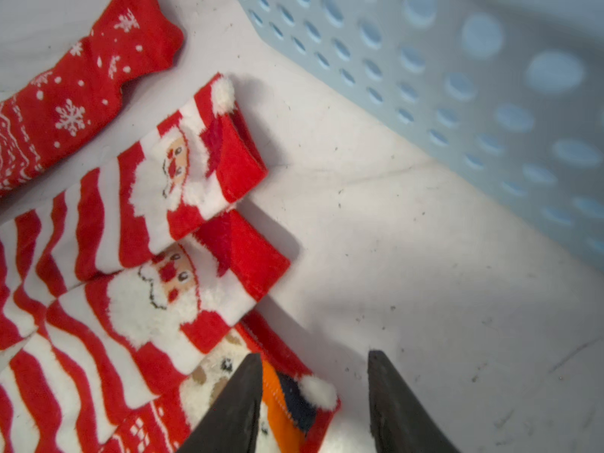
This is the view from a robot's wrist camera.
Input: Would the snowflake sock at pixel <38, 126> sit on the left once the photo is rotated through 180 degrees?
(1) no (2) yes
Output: 1
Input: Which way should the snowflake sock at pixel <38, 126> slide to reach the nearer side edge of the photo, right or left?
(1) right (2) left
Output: 2
